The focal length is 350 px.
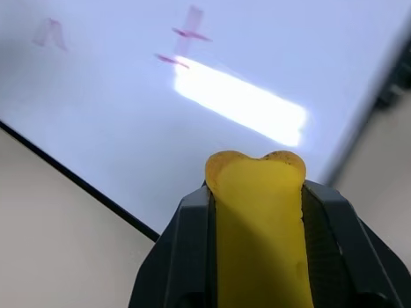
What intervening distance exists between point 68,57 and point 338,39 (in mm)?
157

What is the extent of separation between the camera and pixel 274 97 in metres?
0.170

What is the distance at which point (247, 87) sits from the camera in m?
0.176

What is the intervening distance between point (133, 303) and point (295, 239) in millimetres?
46

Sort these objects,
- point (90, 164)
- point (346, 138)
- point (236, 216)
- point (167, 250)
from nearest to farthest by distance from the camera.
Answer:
point (167, 250) < point (236, 216) < point (346, 138) < point (90, 164)

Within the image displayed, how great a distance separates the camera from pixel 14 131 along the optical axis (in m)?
0.230

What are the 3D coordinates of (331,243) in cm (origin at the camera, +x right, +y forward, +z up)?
(2.6, 7.1, -1.9)

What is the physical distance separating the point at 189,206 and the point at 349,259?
0.127 feet

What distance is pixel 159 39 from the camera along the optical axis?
19.7 centimetres

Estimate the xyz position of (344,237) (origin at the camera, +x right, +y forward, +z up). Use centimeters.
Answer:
(2.8, 6.9, -1.7)

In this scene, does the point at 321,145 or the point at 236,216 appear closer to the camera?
the point at 236,216

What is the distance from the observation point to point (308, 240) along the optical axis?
0.286 ft

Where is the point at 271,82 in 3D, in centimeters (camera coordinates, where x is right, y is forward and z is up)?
(3.3, 17.2, 3.5)

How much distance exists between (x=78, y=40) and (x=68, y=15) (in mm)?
20

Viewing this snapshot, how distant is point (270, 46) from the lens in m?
0.174

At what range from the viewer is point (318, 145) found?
15.9 cm

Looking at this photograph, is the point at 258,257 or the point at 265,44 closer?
the point at 258,257

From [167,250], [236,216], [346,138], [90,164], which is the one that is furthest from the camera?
[90,164]

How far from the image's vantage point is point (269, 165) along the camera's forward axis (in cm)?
10.1

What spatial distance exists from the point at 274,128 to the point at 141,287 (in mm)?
121

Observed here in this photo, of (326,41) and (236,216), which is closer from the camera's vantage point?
(236,216)

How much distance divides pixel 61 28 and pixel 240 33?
0.386 ft

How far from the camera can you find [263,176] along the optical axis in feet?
0.324
